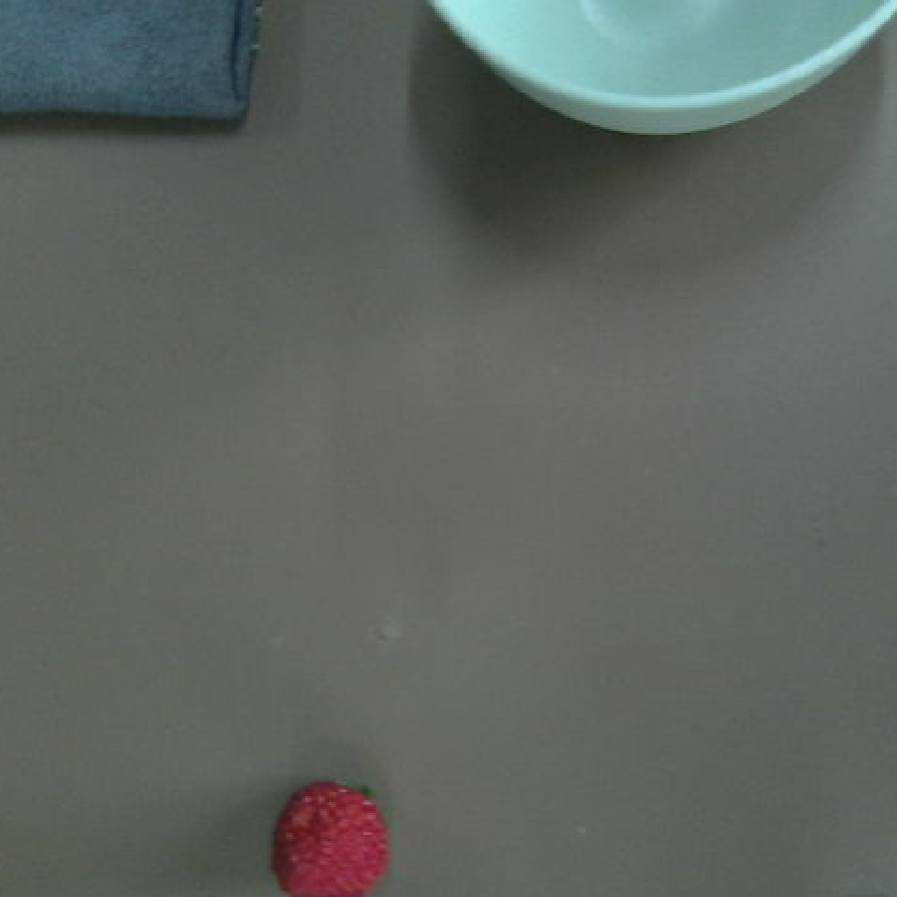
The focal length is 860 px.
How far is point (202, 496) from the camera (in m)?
0.26
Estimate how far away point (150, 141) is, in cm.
27.0
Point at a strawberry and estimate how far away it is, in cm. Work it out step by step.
Position in the image: (331, 836)
Opposite edges: (273, 839), (385, 839)
Size in the image = 385 − 273 = 112 px
Real size ≈ 3.0 cm
Distance = focal length × real size / size in the image = 860 × 3.0 / 112 = 23.0 cm
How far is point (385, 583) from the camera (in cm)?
25.1
